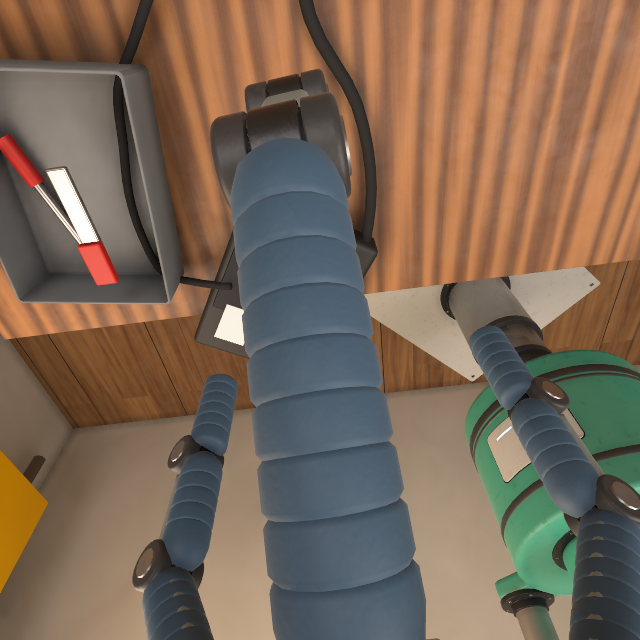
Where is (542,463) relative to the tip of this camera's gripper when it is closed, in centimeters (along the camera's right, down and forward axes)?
(6.5, 5.6, -4.0)

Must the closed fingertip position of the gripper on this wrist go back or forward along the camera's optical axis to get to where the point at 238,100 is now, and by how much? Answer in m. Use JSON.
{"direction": "forward", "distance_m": 0.372}

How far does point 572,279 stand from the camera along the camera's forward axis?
119.1cm

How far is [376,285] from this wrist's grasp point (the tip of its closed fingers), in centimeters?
55.1

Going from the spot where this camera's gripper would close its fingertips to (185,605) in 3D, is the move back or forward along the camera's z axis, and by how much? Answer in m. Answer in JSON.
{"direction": "back", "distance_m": 0.058}

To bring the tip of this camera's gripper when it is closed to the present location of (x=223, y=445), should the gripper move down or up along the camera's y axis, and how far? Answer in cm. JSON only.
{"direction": "down", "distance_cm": 6.0}

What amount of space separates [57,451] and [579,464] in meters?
2.181

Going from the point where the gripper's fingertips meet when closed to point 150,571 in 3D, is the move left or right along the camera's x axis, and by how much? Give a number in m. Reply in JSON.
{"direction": "left", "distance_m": 0.059}

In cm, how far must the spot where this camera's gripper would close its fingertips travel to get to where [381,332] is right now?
153.0

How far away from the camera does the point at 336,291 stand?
47 mm

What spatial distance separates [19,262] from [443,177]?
2.062 feet

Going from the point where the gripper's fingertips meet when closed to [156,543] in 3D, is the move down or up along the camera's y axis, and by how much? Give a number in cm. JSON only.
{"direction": "down", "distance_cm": 8.2}

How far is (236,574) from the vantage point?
134.1cm

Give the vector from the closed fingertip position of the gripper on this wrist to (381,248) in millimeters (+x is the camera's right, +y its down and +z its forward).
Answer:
(92, -106, 502)

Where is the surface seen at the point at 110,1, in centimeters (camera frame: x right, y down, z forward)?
(-24.2, -36.8, 48.5)

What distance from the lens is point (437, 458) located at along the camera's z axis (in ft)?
5.198

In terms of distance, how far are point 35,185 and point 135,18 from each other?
261 mm

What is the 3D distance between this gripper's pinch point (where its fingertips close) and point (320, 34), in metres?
0.459

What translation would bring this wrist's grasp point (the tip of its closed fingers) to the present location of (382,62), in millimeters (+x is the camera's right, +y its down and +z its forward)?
(72, -314, 352)

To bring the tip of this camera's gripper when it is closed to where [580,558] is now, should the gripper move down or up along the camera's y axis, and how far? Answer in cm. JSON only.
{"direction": "down", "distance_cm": 7.2}
